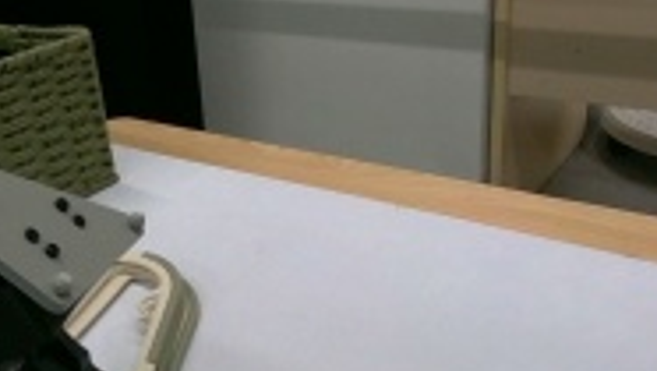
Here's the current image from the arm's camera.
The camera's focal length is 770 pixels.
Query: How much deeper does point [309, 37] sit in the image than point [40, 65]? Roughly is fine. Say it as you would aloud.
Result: One hundred twenty-one centimetres
